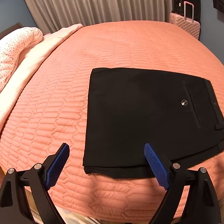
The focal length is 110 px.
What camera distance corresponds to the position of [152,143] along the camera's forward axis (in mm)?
169

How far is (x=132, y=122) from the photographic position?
19.9 cm

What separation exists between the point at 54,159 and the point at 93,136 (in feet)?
0.404

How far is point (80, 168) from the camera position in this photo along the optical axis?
0.554ft

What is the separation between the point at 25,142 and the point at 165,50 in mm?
624

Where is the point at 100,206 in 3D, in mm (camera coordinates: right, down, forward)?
(-17, 158, 127)

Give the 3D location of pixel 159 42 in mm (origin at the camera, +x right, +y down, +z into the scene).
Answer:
(249, -361, 430)

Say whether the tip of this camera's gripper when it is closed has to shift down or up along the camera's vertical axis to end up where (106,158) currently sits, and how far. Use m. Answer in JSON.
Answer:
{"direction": "down", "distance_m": 0.039}

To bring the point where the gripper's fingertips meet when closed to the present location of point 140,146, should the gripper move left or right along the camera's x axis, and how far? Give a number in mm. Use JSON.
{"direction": "right", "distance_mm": 55}

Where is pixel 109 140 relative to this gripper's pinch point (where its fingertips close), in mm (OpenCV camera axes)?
(2, 11, 59)

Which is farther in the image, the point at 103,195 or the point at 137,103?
the point at 137,103

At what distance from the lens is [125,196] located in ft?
0.440

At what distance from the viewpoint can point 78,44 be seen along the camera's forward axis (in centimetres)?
53.7

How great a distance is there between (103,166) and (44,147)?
15.1cm

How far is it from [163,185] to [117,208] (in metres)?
0.124

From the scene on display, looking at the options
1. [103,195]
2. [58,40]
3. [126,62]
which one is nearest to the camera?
[103,195]

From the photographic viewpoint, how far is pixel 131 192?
0.448 feet

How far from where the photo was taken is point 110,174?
0.157 metres

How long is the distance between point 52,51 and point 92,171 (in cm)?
77.1

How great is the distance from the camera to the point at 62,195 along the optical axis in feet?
0.454

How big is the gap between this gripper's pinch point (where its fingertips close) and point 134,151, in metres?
0.065

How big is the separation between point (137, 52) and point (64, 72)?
300mm

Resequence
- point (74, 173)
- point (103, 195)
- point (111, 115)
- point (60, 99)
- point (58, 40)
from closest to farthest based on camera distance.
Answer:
point (103, 195) < point (74, 173) < point (111, 115) < point (60, 99) < point (58, 40)

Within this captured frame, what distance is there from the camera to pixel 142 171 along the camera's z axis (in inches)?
6.00

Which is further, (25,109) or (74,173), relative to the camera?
(25,109)

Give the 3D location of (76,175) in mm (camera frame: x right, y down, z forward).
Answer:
(-63, 114, 161)

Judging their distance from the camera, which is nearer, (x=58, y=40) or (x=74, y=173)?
(x=74, y=173)
